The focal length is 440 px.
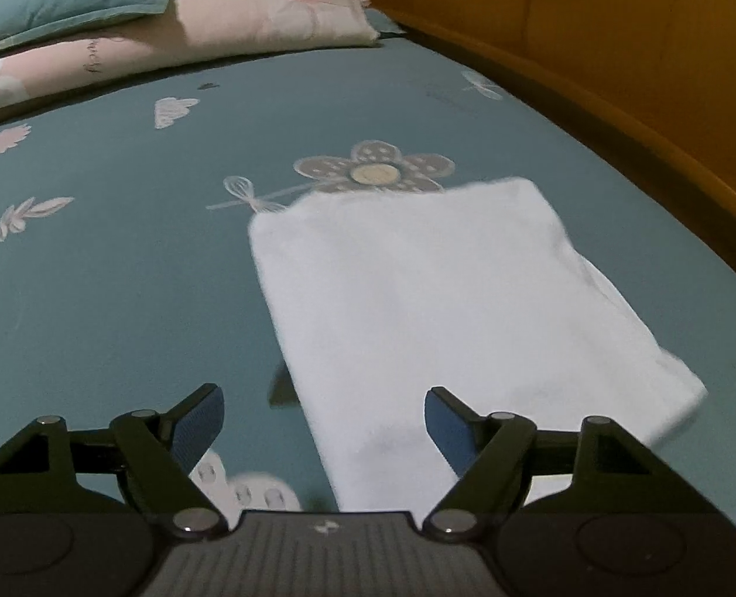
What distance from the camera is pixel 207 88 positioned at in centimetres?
64.0

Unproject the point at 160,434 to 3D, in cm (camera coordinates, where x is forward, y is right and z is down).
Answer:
(8.7, -4.6, 3.1)

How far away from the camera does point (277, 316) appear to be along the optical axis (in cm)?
27.6

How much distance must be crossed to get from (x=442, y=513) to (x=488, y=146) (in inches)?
19.41

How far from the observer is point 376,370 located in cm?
24.2

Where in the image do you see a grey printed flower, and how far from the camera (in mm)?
(377,169), 442 mm

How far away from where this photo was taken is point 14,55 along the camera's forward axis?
56.0 cm

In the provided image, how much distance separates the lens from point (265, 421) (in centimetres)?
24.2

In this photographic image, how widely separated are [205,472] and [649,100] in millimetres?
576

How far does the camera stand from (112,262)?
13.15 inches

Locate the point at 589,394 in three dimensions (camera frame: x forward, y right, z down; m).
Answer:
(0.224, 0.129, 0.055)

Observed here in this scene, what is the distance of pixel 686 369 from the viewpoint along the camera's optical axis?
22.5 cm

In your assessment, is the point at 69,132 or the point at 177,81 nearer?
the point at 69,132

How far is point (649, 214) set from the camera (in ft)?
1.33

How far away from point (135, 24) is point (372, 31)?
48.9 centimetres

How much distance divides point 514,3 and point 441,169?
39.0 centimetres

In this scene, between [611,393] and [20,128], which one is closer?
[611,393]

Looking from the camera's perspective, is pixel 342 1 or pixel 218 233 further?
pixel 342 1
